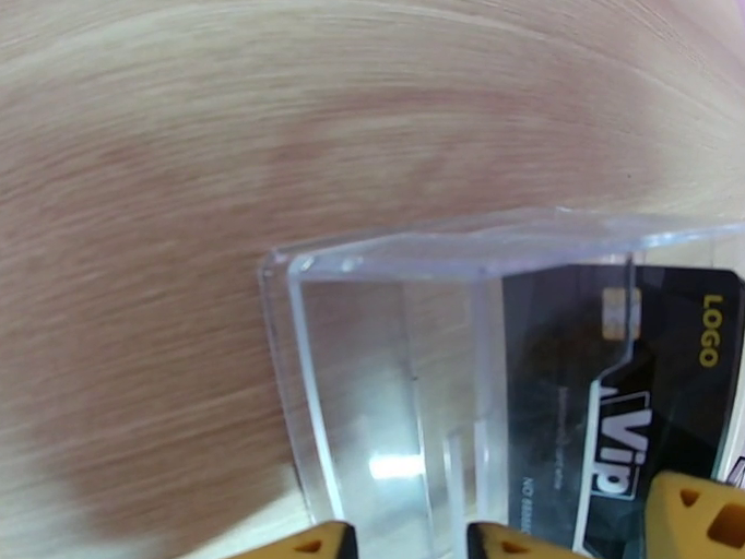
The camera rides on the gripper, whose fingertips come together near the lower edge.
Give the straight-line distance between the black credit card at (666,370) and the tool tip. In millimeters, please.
66 mm
